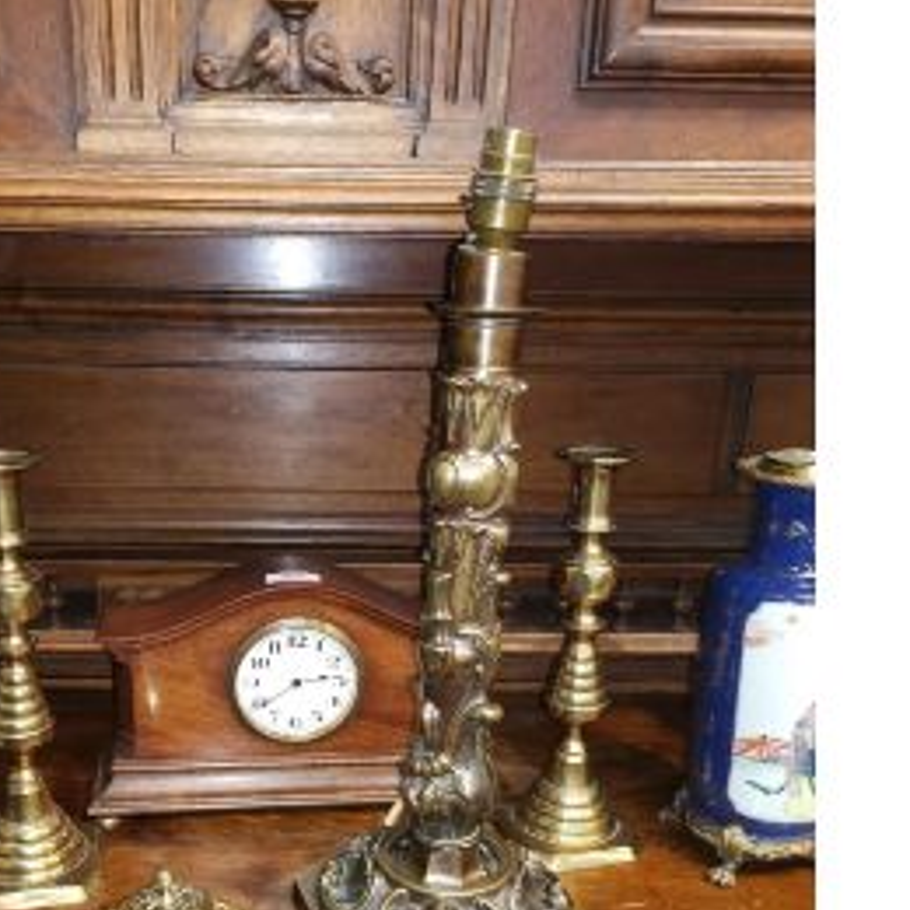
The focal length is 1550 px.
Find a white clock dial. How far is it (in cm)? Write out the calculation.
Pixel: (295, 680)
Opposite edges: (236, 708), (355, 649)
Apparent span = sqrt((355 - 236)**2 + (708 - 649)**2) = 133 px
Actual span ~ 8.5 cm
Depth = focal length * actual span / apparent span = 1550 * 8.5 / 133 = 99.1 cm
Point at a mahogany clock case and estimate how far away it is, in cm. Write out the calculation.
Pixel: (201, 694)
Opposite edges: (117, 729), (414, 652)
Apparent span = sqrt((414 - 117)**2 + (729 - 652)**2) = 307 px
Actual span ~ 19.7 cm
Depth = focal length * actual span / apparent span = 1550 * 19.7 / 307 = 99.5 cm
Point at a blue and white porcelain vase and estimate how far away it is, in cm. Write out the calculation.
Pixel: (757, 684)
Opposite edges: (729, 883), (782, 449)
Apparent span = sqrt((782 - 729)**2 + (883 - 449)**2) = 437 px
Actual span ~ 25.7 cm
Depth = focal length * actual span / apparent span = 1550 * 25.7 / 437 = 91.2 cm
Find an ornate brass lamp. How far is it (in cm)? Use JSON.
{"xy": [446, 810], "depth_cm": 84.5}
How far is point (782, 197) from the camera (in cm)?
81.6
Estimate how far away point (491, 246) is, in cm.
74.6
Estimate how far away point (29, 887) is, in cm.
92.1
